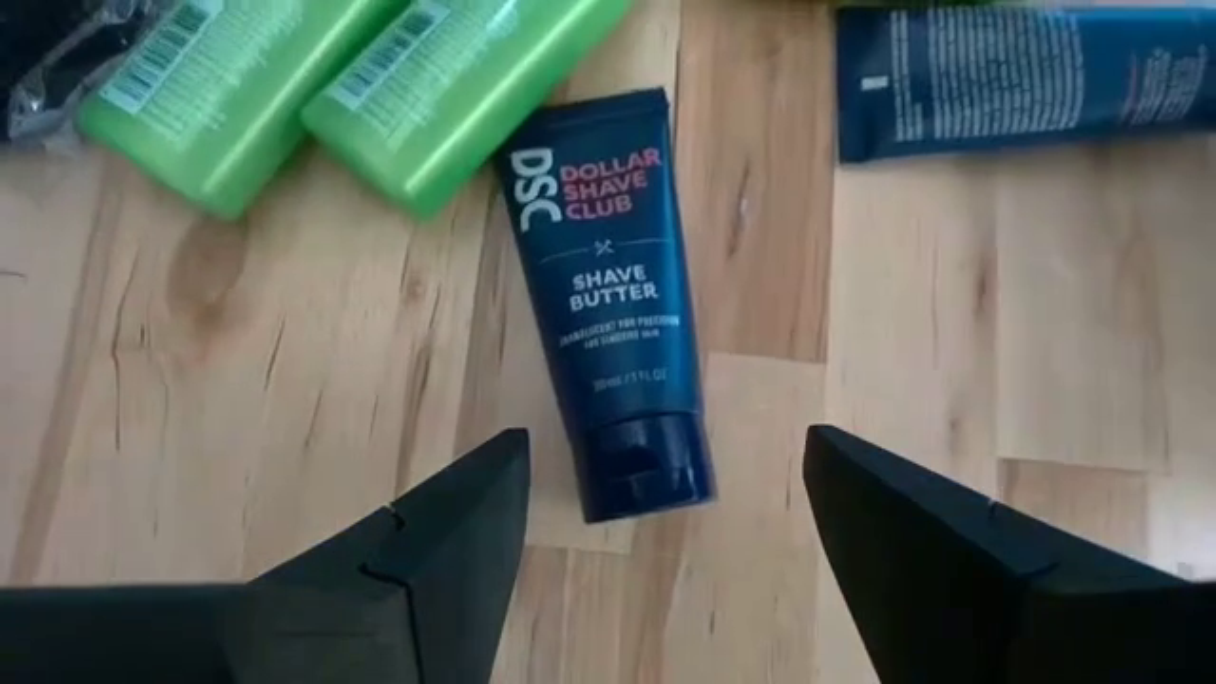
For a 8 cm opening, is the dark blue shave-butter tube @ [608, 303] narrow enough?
Yes.
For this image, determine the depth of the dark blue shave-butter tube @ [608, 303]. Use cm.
About 13.0 cm.
